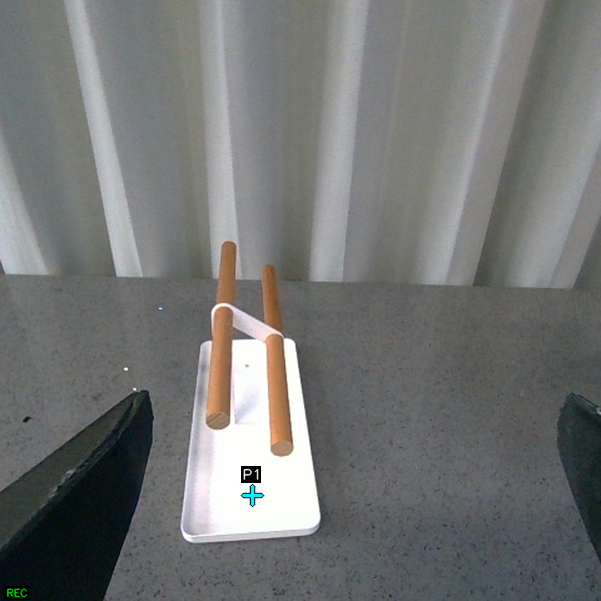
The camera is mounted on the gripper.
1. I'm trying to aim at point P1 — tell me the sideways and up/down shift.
0.053 m to the left and 0.273 m down.
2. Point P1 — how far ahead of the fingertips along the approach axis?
Approx. 0.204 m.
